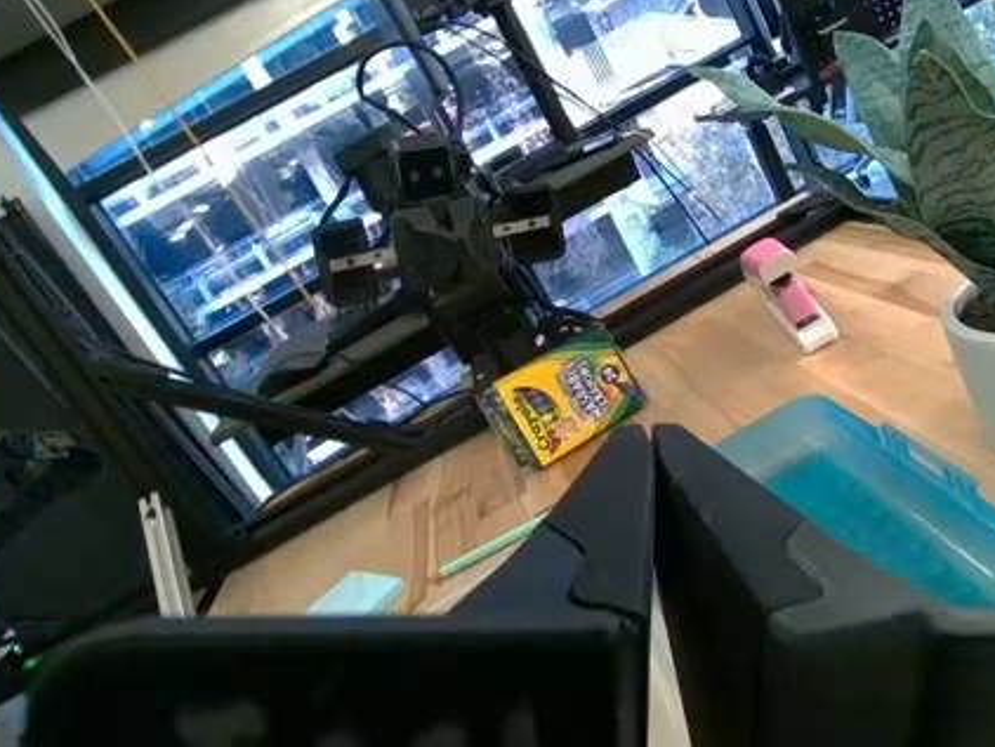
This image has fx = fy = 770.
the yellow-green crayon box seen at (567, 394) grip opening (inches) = 3.2
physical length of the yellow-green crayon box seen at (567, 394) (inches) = 4.8
